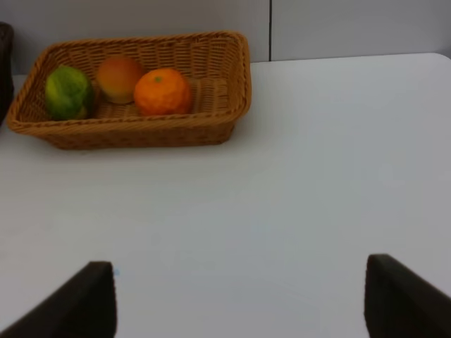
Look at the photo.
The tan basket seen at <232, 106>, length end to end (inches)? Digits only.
11.7
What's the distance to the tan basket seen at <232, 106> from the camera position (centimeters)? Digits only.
54.0
